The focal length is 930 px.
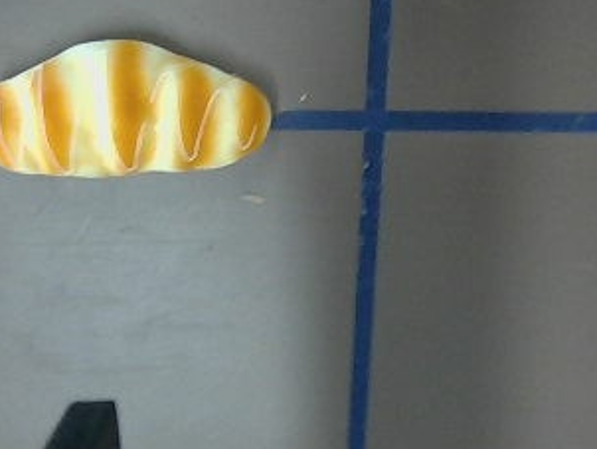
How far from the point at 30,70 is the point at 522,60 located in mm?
227

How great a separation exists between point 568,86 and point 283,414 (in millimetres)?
221

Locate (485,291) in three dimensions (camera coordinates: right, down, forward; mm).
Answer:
(95, 34, 469)

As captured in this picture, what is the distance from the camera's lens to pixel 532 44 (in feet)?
1.42

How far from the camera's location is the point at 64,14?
16.75 inches

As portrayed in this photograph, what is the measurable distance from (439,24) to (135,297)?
0.20 m

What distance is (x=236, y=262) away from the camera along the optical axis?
46.2 centimetres

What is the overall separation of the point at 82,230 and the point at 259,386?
0.12 meters

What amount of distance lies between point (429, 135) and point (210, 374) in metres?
0.17

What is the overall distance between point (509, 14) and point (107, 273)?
23.2 centimetres

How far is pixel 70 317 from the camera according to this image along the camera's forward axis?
47.0 centimetres

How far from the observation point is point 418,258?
1.520 ft

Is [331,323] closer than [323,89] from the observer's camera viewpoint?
No

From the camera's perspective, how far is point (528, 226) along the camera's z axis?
1.505ft

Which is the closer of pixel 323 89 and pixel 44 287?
pixel 323 89

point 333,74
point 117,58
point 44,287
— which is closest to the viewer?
point 117,58

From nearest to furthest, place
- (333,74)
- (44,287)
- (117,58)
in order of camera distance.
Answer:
(117,58)
(333,74)
(44,287)

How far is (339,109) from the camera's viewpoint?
0.44 metres

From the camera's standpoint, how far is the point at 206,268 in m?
0.46

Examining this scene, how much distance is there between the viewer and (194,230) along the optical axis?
457mm

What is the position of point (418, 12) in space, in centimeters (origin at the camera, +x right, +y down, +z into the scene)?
(5.6, -9.9, 42.7)

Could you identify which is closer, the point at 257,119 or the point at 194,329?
the point at 257,119

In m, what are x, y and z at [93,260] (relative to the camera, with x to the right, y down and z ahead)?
(-0.101, 0.017, 0.461)
